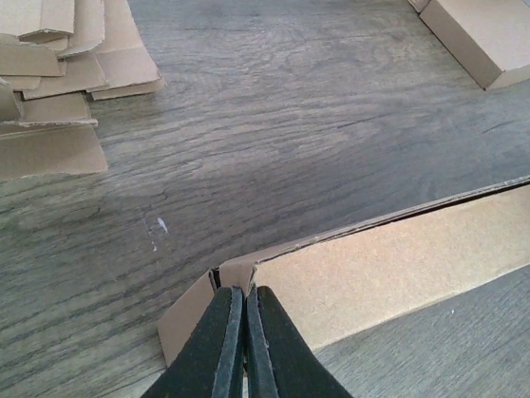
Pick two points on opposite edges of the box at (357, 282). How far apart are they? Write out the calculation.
Real size ≈ 3.2 cm
Edges: (343, 229), (370, 327)
Size in pixels = √((370 - 343)² + (327 - 229)²) = 102 px
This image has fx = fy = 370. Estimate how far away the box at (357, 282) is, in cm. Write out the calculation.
Distance from the camera = focal length × real size / size in pixels = 370 × 3.2 / 102 = 11.6 cm
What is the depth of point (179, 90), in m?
0.315
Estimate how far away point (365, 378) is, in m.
0.238
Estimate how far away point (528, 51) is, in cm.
47.7
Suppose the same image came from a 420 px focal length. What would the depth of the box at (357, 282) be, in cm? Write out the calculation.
Distance from the camera = focal length × real size / size in pixels = 420 × 3.2 / 102 = 13.2 cm
